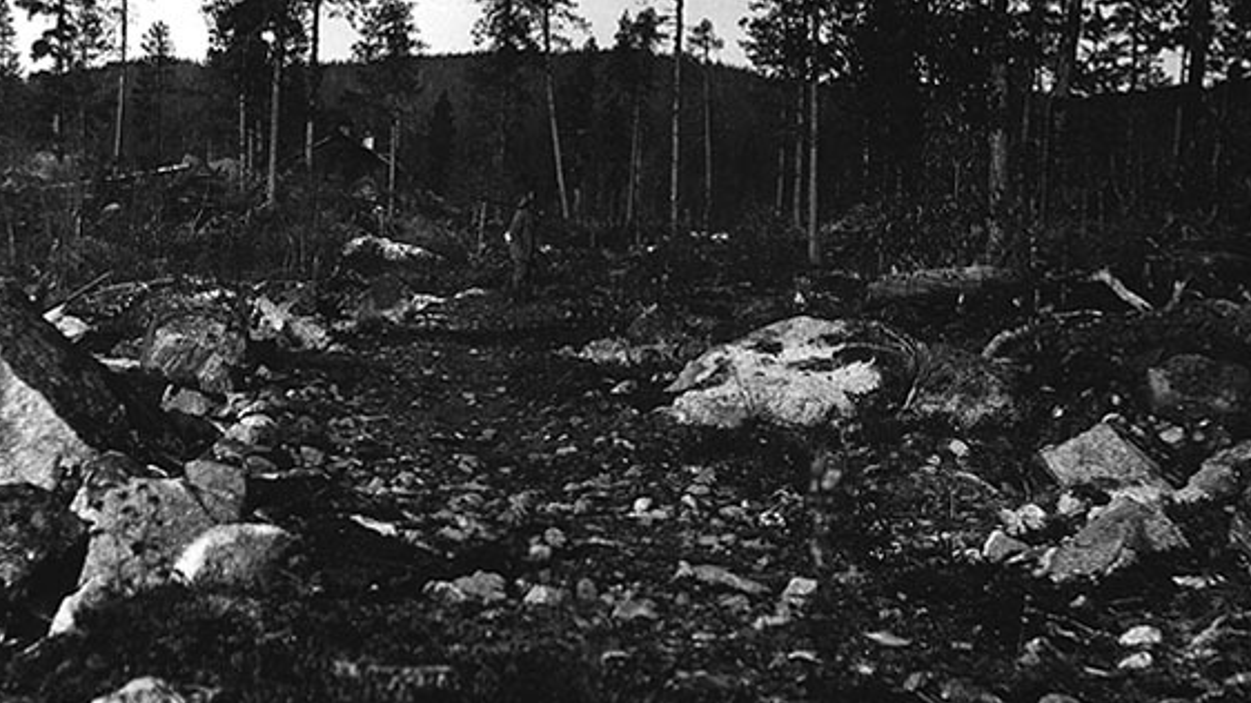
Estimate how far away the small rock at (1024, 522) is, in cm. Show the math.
Edge pixels: (1000, 517), (1049, 517)
True size ≈ 30.6 cm
Size in the image = 1049 - 1000 = 49 px
Focal length ≈ 1090 px
Depth = focal length × true size / size in the image = 1090 × 30.6 / 49 = 680.7 cm
